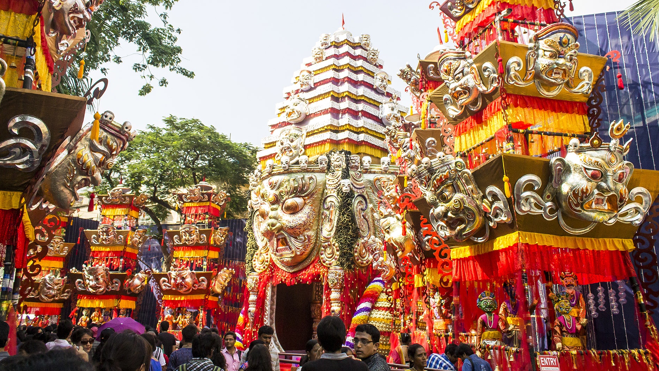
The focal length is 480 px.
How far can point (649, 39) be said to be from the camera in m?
11.3

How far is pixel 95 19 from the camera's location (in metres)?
12.3

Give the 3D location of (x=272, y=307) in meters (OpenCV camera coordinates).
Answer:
(-1.77, 3.76, 14.95)

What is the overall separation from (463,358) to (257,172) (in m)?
11.5

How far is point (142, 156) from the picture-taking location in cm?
2389

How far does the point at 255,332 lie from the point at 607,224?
10.3 metres

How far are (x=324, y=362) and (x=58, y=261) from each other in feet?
66.0

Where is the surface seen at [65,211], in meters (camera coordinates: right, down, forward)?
(-4.21, 0.42, 7.73)

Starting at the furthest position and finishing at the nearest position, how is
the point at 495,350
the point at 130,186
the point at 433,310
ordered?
1. the point at 130,186
2. the point at 433,310
3. the point at 495,350

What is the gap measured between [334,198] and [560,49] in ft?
26.2

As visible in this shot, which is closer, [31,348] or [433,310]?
[31,348]

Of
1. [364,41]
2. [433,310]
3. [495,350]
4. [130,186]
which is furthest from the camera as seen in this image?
[130,186]

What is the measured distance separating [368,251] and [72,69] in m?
9.17

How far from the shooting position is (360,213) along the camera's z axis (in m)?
14.9

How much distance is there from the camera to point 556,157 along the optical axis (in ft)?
24.7

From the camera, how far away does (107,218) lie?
20.4 metres

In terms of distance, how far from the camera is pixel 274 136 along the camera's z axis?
17.3 m

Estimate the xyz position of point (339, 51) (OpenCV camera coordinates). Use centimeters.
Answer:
(36, -505, 1823)

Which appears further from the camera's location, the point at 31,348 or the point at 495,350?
the point at 495,350

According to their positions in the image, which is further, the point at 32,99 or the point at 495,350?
the point at 495,350

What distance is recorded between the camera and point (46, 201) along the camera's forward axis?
23.8ft

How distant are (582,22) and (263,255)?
1105cm

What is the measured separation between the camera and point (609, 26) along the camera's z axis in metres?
12.0
